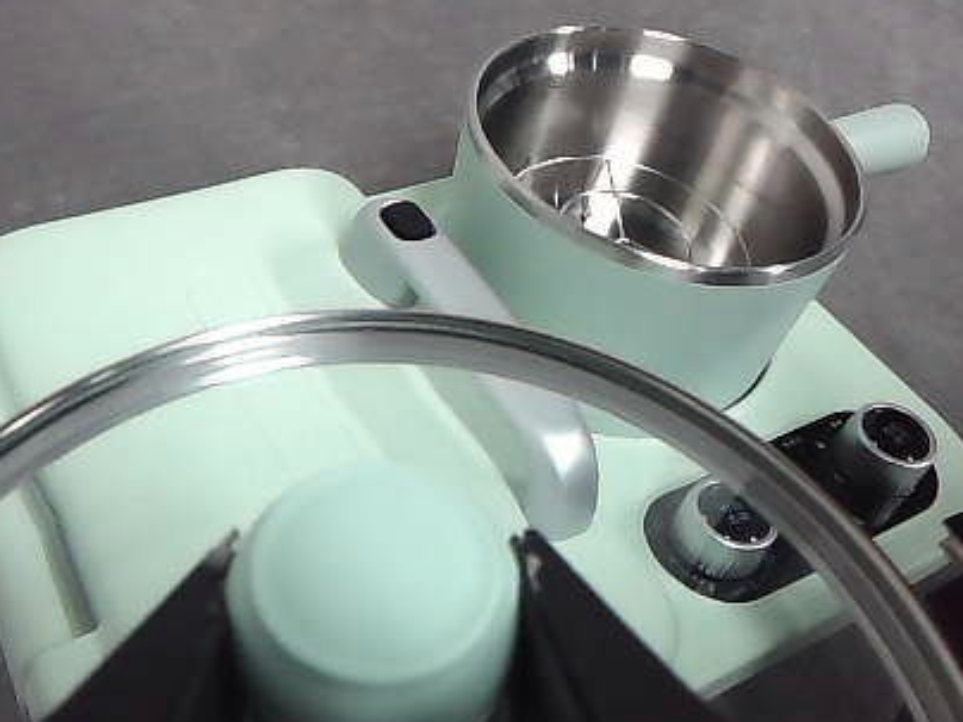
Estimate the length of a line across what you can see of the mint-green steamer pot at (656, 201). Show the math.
Actual span ~ 14.5 cm
Edges: (457, 148), (838, 263)
Apparent span = sqrt((838 - 457)**2 + (263 - 148)**2) = 398 px
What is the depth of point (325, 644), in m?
0.103
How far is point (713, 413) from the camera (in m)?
0.173
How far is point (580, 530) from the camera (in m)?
0.347
